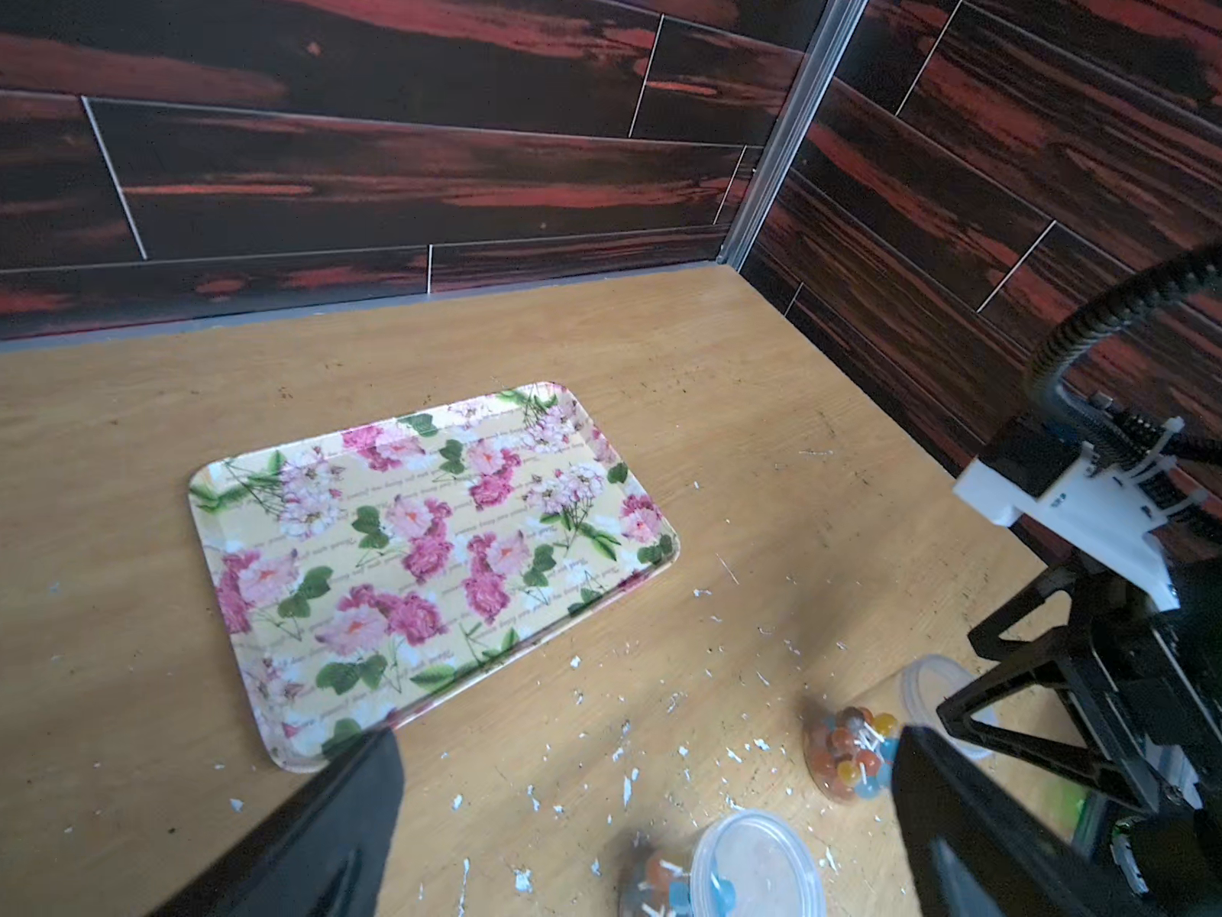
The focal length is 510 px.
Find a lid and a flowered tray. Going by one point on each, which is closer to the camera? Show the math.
Lid: at (753, 873), depth ≈ 21.6 cm
Flowered tray: at (412, 545), depth ≈ 36.3 cm
Depths: 21.6 < 36.3
Closer to the camera: lid
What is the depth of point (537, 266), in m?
0.622
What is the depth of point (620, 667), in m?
0.364
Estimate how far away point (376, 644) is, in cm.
31.7
